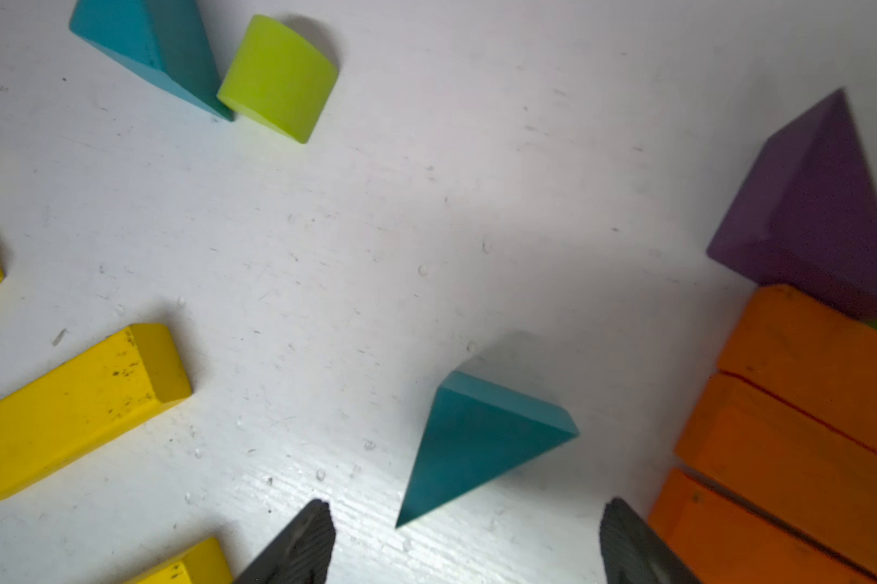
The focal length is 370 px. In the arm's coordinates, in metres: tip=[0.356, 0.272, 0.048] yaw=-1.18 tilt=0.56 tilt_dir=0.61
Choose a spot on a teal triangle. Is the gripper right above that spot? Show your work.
Teal triangle: at (493, 428)
Spot straight below the gripper: (472, 506)
Offset right in the image ≈ 0.006 m
Offset up in the image ≈ 0.020 m
Image right, in the arm's axes = (cos(yaw), sin(yaw)) = (cos(-1.18), sin(-1.18)) = (0.381, -0.925)
Image up, in the arm's axes = (-sin(yaw), cos(yaw)) = (0.925, 0.381)
Move = offset right * image right + offset up * image up = 0.006 * (0.381, -0.925) + 0.020 * (0.925, 0.381) = (0.021, 0.002) m
New position = tip + move = (0.356, 0.272) + (0.021, 0.002) = (0.377, 0.274) m
Length of the move = sqrt(0.021^2 + 0.002^2) = 0.021 m
Lined up (within 0.02 m)? 0.021 >= 0.02, so no
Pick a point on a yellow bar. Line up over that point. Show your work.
Yellow bar: at (122, 382)
Spot straight below the gripper: (472, 506)
Offset right in the image ≈ -0.125 m
Offset up in the image ≈ 0.029 m
Image right, in the arm's axes = (cos(yaw), sin(yaw)) = (cos(-1.18), sin(-1.18)) = (0.381, -0.925)
Image up, in the arm's axes = (-sin(yaw), cos(yaw)) = (0.925, 0.381)
Move = offset right * image right + offset up * image up = -0.125 * (0.381, -0.925) + 0.029 * (0.925, 0.381) = (-0.021, 0.127) m
New position = tip + move = (0.356, 0.272) + (-0.021, 0.127) = (0.335, 0.399) m
Length of the move = sqrt((-0.021)^2 + 0.127^2) = 0.129 m
Already lined up (within 0.02 m)? 0.129 >= 0.02, so no
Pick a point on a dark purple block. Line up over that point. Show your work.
Dark purple block: at (802, 233)
Spot straight below the gripper: (472, 506)
Offset right in the image ≈ 0.089 m
Offset up in the image ≈ 0.071 m
Image right, in the arm's axes = (cos(yaw), sin(yaw)) = (cos(-1.18), sin(-1.18)) = (0.381, -0.925)
Image up, in the arm's axes = (-sin(yaw), cos(yaw)) = (0.925, 0.381)
Move = offset right * image right + offset up * image up = 0.089 * (0.381, -0.925) + 0.071 * (0.925, 0.381) = (0.100, -0.055) m
New position = tip + move = (0.356, 0.272) + (0.100, -0.055) = (0.456, 0.217) m
Length of the move = sqrt(0.100^2 + (-0.055)^2) = 0.114 m
Already lined up (within 0.02 m)? 0.114 >= 0.02, so no
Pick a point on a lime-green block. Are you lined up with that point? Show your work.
Lime-green block: at (279, 83)
Spot straight below the gripper: (472, 506)
Offset right in the image ≈ -0.067 m
Offset up in the image ≈ 0.125 m
Image right, in the arm's axes = (cos(yaw), sin(yaw)) = (cos(-1.18), sin(-1.18)) = (0.381, -0.925)
Image up, in the arm's axes = (-sin(yaw), cos(yaw)) = (0.925, 0.381)
Move = offset right * image right + offset up * image up = -0.067 * (0.381, -0.925) + 0.125 * (0.925, 0.381) = (0.090, 0.110) m
New position = tip + move = (0.356, 0.272) + (0.090, 0.110) = (0.446, 0.382) m
Length of the move = sqrt(0.090^2 + 0.110^2) = 0.142 m
Lined up (within 0.02 m)? 0.142 >= 0.02, so no
